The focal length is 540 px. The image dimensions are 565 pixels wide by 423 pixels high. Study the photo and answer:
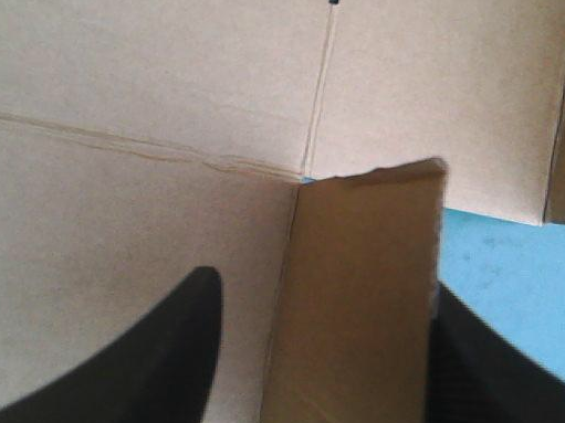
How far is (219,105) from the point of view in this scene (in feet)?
0.56

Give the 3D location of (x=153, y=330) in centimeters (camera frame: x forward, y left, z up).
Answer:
(9.3, 2.1, -1.9)

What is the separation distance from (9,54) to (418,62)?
0.13 meters

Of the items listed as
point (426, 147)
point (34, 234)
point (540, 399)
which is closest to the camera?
point (540, 399)

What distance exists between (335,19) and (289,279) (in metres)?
0.09

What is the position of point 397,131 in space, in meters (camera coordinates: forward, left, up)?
(0.193, -0.041, 0.029)

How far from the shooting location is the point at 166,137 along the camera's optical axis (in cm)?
16.7

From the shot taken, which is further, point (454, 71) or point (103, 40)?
point (454, 71)

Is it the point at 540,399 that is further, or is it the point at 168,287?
the point at 168,287

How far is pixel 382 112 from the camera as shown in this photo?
19.1 cm

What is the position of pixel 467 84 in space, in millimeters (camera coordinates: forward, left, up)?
(202, -70, 48)

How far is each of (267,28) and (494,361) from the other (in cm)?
12.9

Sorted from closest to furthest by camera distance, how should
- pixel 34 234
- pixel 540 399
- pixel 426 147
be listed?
pixel 540 399 < pixel 34 234 < pixel 426 147

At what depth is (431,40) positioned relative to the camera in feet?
0.64

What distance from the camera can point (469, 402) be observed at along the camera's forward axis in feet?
0.27

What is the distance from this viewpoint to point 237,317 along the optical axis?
179 millimetres

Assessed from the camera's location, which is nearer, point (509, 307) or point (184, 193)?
point (184, 193)

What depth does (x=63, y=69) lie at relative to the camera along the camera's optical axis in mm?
157

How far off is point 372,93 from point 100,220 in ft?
0.33

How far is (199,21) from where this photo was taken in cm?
16.9

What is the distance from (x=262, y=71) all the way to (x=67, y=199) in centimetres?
7.1

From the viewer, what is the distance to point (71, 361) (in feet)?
0.54

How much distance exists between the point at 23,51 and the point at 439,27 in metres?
0.14
